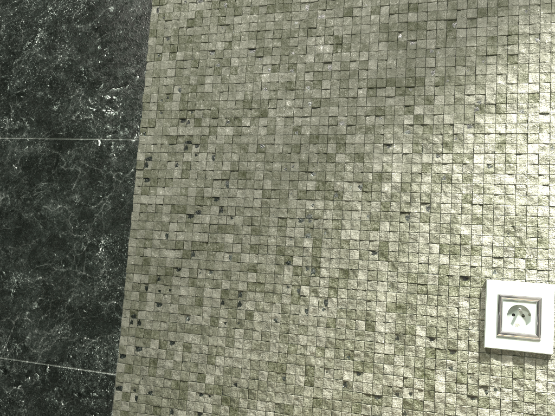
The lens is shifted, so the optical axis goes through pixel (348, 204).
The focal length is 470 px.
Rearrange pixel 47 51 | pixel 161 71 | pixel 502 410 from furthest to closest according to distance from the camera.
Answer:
1. pixel 47 51
2. pixel 161 71
3. pixel 502 410

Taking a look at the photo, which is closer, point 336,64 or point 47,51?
point 336,64

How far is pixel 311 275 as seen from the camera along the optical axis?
1.01 m

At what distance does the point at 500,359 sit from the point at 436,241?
0.25m

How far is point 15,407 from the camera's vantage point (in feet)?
3.73

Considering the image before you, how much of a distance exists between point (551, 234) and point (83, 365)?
1.08m

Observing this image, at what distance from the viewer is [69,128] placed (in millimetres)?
1188

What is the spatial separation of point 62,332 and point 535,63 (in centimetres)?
122

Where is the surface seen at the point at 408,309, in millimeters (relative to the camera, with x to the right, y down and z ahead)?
(120, 211, 951)

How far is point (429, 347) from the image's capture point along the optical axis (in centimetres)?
93

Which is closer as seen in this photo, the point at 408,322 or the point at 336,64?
the point at 408,322

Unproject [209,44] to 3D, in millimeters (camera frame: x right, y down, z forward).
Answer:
(-329, -380, 1121)

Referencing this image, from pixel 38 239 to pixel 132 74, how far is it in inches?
18.6

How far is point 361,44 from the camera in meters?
1.03

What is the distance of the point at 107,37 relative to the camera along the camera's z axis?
1.19 m

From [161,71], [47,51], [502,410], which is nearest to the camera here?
[502,410]

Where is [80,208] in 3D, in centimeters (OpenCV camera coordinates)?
(-65, 1, 116)

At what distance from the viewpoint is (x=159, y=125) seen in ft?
3.70

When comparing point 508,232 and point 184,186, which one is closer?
point 508,232

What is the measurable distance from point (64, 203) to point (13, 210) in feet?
0.50

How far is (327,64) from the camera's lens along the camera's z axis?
1.05 metres

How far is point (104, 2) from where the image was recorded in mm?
1205

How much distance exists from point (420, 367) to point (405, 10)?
744 mm
